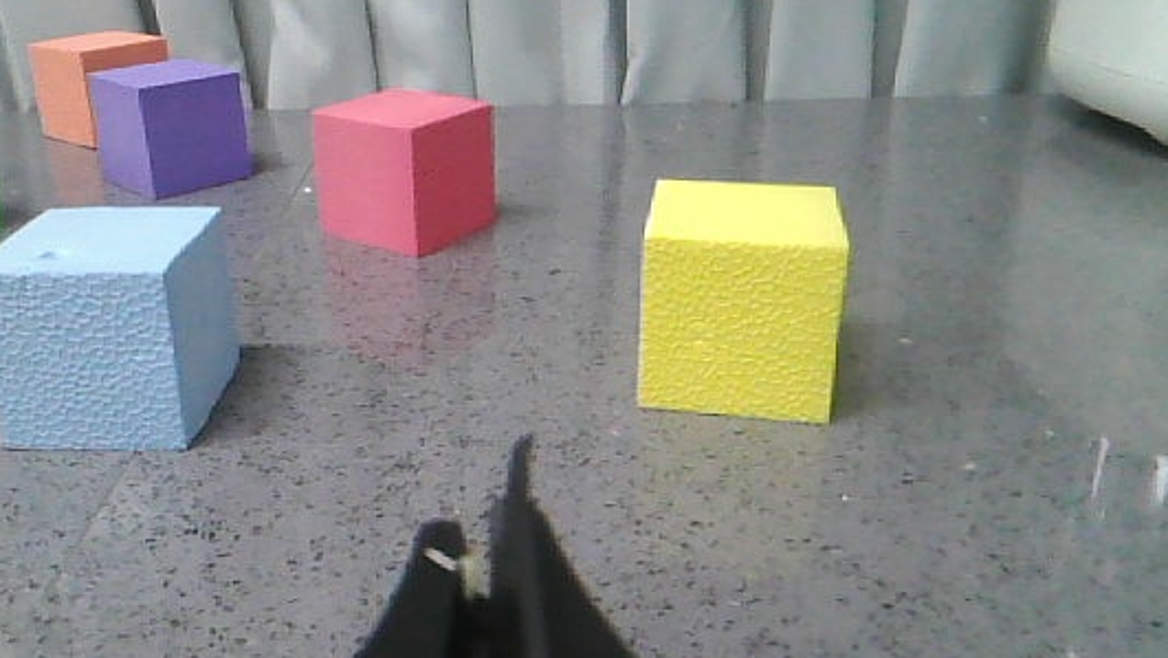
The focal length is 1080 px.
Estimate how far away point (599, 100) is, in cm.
76.6
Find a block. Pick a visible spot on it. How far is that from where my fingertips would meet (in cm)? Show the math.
Where the fingertips would meet: at (494, 599), depth ≈ 11.7 cm
Block: at (744, 260), depth ≈ 32.5 cm
Forward = object depth − fingertip depth = 32.5 − 11.7 = 20.8 cm
Right of the fingertips ≈ 8.0 cm
Down from the fingertips ≈ -4.4 cm
Distance = √(forward² + right² + down²) = √(20.8² + 8.0² + (-4.4)²) = 22.7 cm
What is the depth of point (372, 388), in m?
0.371
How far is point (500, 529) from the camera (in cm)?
11.0
